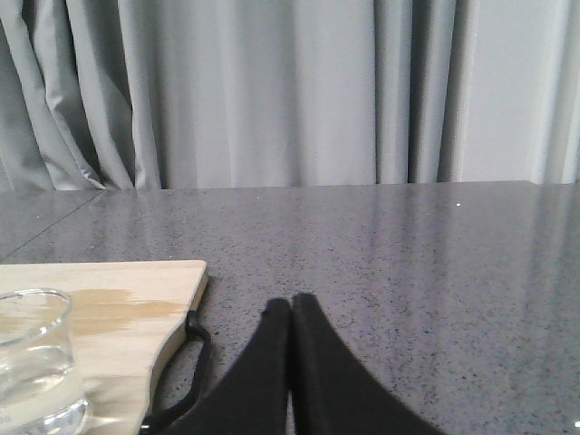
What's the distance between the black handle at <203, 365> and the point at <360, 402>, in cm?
About 21.9 cm apart.

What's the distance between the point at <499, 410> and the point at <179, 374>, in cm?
About 18.3 cm apart.

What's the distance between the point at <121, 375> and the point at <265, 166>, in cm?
About 48.7 cm apart.

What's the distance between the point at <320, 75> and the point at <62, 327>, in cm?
About 53.9 cm apart.

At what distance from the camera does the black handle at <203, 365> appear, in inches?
Roughly 10.6 in from the viewpoint.

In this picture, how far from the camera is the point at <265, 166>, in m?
0.703 m or so.

